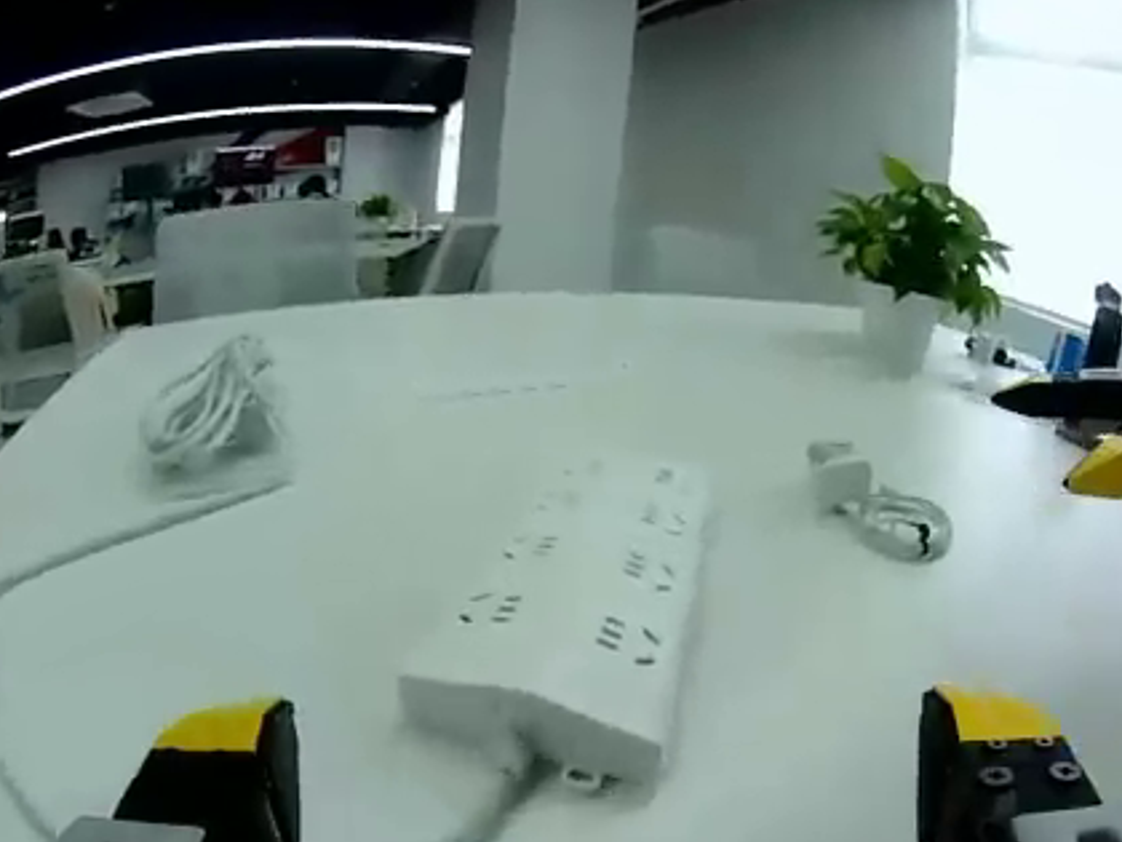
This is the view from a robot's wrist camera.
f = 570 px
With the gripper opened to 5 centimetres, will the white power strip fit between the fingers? no
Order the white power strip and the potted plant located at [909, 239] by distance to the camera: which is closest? Between the white power strip and the potted plant located at [909, 239], the one closer to the camera is the white power strip.
